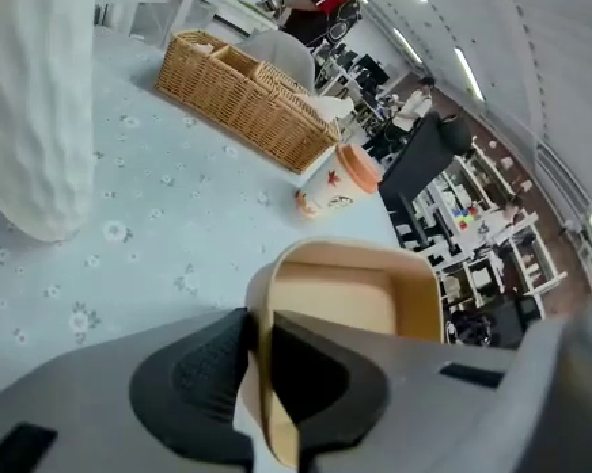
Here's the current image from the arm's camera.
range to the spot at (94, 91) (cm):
14.5
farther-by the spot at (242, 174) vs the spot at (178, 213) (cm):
8.9
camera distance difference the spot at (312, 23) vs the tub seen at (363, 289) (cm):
91.9
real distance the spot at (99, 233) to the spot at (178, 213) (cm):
7.9
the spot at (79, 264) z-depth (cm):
10.5
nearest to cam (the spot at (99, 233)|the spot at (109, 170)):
spot at (99, 233)
